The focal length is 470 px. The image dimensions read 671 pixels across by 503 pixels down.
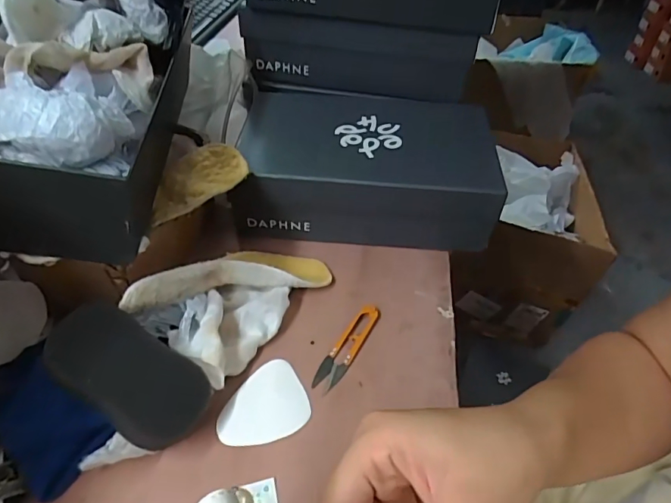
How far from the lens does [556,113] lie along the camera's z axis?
57.02 inches

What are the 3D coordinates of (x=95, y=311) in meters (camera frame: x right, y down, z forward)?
(-0.187, 0.047, 0.372)

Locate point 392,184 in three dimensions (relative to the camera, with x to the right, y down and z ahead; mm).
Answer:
(60, -70, 485)

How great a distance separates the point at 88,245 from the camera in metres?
0.36

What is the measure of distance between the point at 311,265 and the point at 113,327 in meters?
0.22

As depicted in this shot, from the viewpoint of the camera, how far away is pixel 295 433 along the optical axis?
0.40 m

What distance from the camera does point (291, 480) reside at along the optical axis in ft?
1.22

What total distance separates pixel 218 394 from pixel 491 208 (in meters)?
0.33

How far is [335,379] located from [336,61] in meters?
0.39

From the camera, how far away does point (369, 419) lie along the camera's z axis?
0.20m

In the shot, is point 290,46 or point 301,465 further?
point 290,46

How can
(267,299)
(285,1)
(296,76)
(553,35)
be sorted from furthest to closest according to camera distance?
(553,35) > (296,76) > (285,1) > (267,299)

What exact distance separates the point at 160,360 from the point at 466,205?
1.087 ft

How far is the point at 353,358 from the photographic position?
1.459 ft

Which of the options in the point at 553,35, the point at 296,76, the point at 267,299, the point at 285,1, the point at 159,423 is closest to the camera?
the point at 159,423

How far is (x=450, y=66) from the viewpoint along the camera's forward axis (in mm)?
568

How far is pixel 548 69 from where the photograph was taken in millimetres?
1452

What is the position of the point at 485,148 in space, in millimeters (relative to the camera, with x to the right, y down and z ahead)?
(164, -113, 505)

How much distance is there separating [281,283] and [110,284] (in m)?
0.16

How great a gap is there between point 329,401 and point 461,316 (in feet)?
2.94

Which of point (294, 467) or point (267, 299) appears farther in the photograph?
point (267, 299)

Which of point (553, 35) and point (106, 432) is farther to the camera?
point (553, 35)

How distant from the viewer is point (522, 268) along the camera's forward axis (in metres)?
1.06
